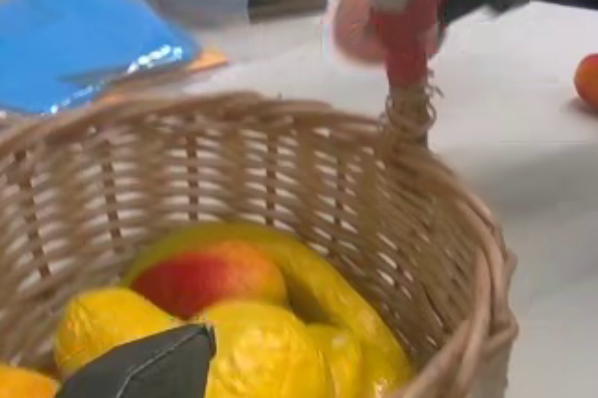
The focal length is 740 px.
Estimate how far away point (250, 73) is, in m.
0.548
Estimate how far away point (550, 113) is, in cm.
51.8
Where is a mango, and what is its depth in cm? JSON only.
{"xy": [186, 282], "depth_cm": 26.9}
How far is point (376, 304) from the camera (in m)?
0.299
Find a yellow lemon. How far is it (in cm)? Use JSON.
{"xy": [104, 319], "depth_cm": 24.1}
